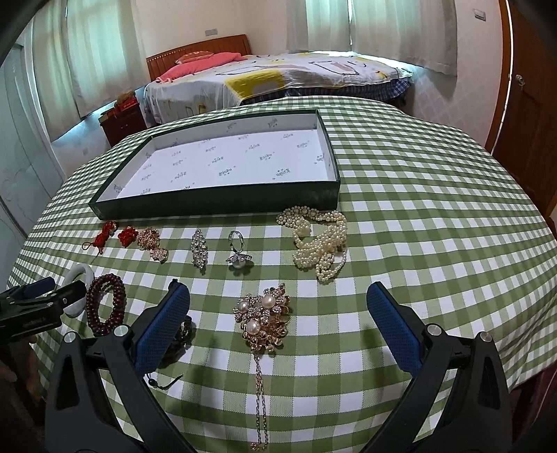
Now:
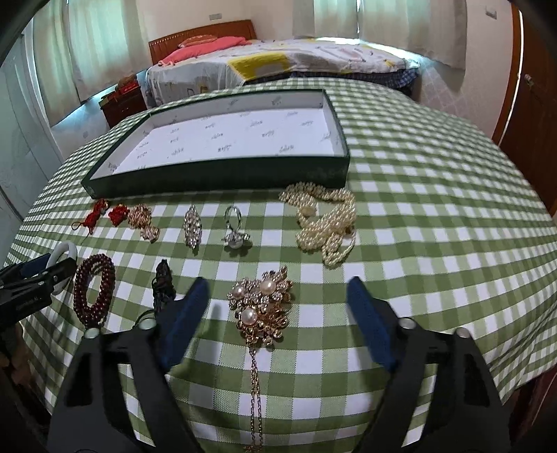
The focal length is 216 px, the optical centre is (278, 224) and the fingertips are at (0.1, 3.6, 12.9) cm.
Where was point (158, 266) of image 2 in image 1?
[169, 284]
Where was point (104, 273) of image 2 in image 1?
[116, 291]
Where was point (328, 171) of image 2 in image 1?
[321, 194]
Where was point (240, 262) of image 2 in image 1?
[243, 280]
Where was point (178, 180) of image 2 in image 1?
[183, 204]
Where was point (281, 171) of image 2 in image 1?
[278, 196]
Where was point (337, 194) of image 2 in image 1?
[330, 215]
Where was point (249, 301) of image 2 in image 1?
[253, 314]
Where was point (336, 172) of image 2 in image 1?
[328, 195]
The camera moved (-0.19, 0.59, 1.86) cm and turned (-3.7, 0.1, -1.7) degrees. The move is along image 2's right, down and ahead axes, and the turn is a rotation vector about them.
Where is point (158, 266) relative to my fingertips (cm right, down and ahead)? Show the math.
Match in image 1: (169, 284)
Lens distortion: noticeable, but triangulation still works here
With the camera's turn undone = (169, 284) rotated by (3.7, -0.1, 1.7) degrees = (169, 266)
Disparity in x = 169 − 158 = 11 px
Pixels from centre = 169 − 278 = -109 px
Depth = (focal length × move right − pixels from centre × move ahead) ÷ disparity = (216 × (-0.19) − (-109) × 1.86) ÷ 11 = (-41.04 − (-202.74)) ÷ 11 = 161.7 ÷ 11 = 14.7 cm
Right of the camera ≈ -9.4 cm
Down from the camera ≈ 3.2 cm
Offset = (right, down, depth) − fingertips = (-9.4, 3.2, 14.7) − (0.1, 3.6, 12.9) = (-9.5, -0.4, 1.8) cm
Would closing now pinch that exact spot? no
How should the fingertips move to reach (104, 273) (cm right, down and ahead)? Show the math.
Match in image 1: (116, 291)
Lens distortion: too large to triangulate
Depth by eye ≈ 13.5 cm
Right of the camera ≈ -14.8 cm
Down from the camera ≈ 4.2 cm
Offset = (right, down, depth) − fingertips = (-14.8, 4.2, 13.5) − (0.1, 3.6, 12.9) = (-14.9, 0.6, 0.6) cm
Would closing now pinch that exact spot? no
